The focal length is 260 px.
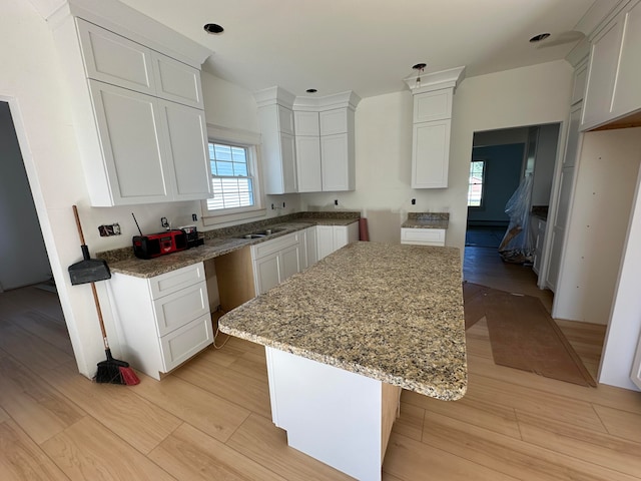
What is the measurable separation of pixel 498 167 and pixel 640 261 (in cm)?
783

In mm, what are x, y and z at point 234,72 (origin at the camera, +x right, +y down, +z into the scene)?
(-914, -1790, 2775)

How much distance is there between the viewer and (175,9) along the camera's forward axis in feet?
5.86

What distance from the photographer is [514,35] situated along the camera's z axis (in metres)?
2.30

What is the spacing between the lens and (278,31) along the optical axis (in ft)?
6.88

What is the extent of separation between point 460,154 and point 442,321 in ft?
10.4

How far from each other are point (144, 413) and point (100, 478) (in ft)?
1.26

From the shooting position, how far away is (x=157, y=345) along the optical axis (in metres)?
1.89

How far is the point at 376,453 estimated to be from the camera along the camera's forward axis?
114 centimetres

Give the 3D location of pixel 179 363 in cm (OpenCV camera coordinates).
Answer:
(-110, 96, 203)

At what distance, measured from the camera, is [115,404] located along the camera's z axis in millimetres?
1759

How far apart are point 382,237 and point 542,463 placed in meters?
3.03

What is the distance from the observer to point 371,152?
393 centimetres

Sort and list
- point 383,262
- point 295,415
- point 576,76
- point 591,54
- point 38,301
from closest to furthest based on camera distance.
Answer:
1. point 295,415
2. point 383,262
3. point 591,54
4. point 576,76
5. point 38,301

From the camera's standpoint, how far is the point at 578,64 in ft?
8.71

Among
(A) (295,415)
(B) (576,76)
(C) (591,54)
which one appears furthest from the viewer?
(B) (576,76)

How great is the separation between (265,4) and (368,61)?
4.12ft

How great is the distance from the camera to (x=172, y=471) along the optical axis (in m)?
1.34

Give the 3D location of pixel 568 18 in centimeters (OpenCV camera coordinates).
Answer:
(199, -178, 209)

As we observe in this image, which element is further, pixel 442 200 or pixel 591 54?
pixel 442 200

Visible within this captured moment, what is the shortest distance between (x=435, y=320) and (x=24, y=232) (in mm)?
5722

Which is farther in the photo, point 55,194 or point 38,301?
point 38,301

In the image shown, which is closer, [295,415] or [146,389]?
[295,415]
